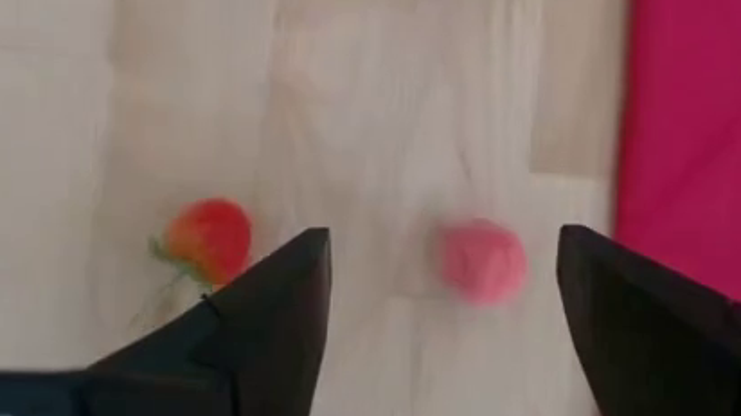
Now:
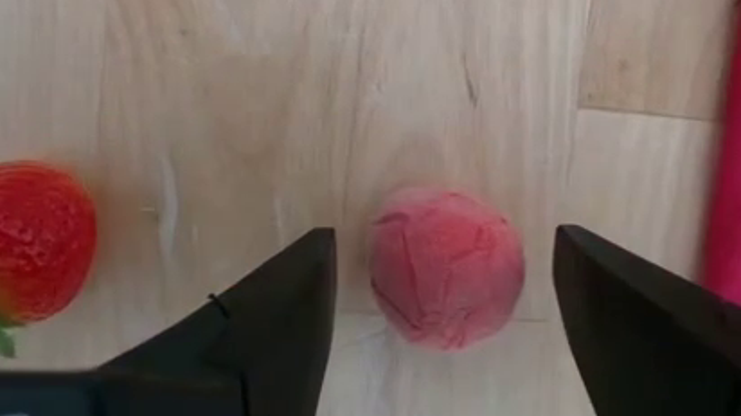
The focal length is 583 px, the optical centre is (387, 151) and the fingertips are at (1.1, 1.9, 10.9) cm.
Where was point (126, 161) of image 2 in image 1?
[270, 203]
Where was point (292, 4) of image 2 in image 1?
[363, 115]
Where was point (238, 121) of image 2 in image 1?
[332, 182]
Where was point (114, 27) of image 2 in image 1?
[266, 130]
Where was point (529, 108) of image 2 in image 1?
[499, 173]
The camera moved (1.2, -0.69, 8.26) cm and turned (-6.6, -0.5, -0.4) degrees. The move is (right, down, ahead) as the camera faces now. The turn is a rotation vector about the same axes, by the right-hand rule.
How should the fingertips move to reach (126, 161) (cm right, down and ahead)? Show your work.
Same point in image 1: (270, 203)
Lens distortion: small
Without the rotation = (270, 203) rotated by (6.6, 0.5, 0.4) degrees = (276, 135)
Shift in x = 276 - 126 = 150 px
Pixels from centre = 276 - 387 = -111 px
Depth = (focal length × move right - pixels from centre × move ahead) / shift = (583 × 1.2 - (-111) × 8.26) / 150 = (699.6 - (-916.86)) / 150 = 1616.46 / 150 = 10.8 cm
Right of the camera = (x - centre x) × depth / focal length = (126 - 387) × 10.8 / 583 = -4.8 cm
Down from the camera = (y - centre y) × depth / focal length = (161 - 151) × 10.8 / 583 = 0.2 cm
Offset = (right, down, depth) - fingertips = (-4.8, 0.2, 10.8) - (1.1, 1.9, 10.9) = (-5.9, -1.7, -0.1) cm
Between the fingers? no
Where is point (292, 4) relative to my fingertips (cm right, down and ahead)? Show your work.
Same point in image 1: (363, 115)
Lens distortion: small
Without the rotation = (363, 115) rotated by (6.6, 0.5, 0.4) degrees = (368, 47)
Shift in x = 368 - 292 = 76 px
Pixels from centre = 368 - 387 = -19 px
Depth = (focal length × move right - pixels from centre × move ahead) / shift = (583 × 1.2 - (-19) × 8.26) / 76 = (699.6 - (-156.94)) / 76 = 856.54 / 76 = 11.3 cm
Right of the camera = (x - centre x) × depth / focal length = (292 - 387) × 11.3 / 583 = -1.8 cm
Down from the camera = (y - centre y) × depth / focal length = (4 - 151) × 11.3 / 583 = -2.8 cm
Offset = (right, down, depth) - fingertips = (-1.8, -2.8, 11.3) - (1.1, 1.9, 10.9) = (-2.9, -4.7, 0.4) cm
Between the fingers? no
